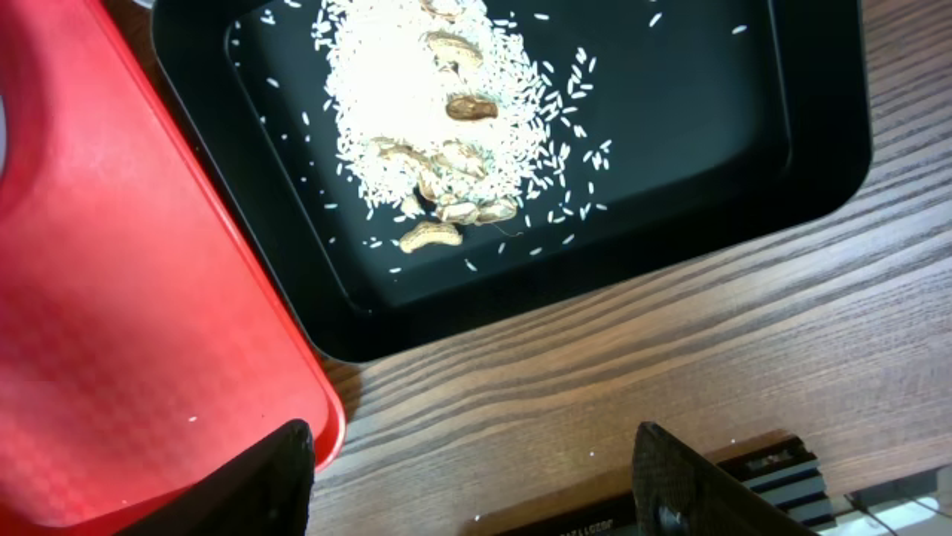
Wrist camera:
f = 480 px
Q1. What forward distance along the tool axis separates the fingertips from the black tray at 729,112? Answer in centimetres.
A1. 17.1 cm

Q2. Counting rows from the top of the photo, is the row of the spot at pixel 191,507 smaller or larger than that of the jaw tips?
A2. larger

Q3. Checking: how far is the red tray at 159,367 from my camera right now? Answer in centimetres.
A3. 29.8 cm

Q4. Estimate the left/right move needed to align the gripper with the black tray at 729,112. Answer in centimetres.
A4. right: 12.4 cm

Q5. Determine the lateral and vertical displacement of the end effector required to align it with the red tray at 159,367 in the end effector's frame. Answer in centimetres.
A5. left: 19.5 cm, then down: 10.9 cm

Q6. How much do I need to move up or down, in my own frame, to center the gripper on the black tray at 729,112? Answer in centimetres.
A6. up: 4.3 cm

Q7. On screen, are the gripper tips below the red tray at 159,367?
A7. yes

